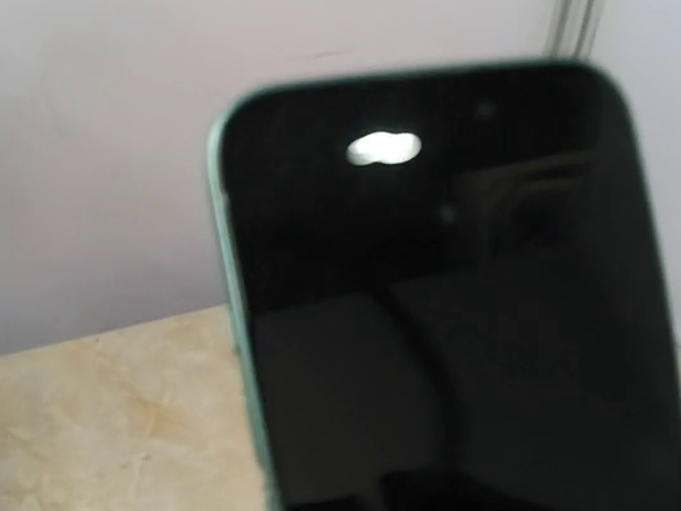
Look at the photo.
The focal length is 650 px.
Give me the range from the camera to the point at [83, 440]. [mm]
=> 379 mm
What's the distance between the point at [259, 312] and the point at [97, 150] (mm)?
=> 388 mm
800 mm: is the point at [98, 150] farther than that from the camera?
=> no
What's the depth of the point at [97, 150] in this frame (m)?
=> 0.430 m
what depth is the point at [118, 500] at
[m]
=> 0.348 m
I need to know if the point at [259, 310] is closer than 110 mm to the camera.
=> yes
